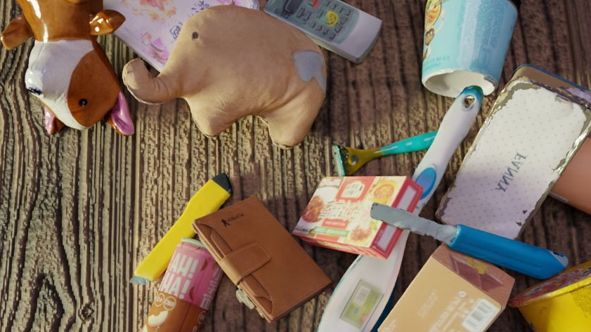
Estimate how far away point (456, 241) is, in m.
0.587
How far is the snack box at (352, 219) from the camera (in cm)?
64.1
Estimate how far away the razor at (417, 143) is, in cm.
70.5
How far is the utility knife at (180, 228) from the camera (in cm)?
72.2
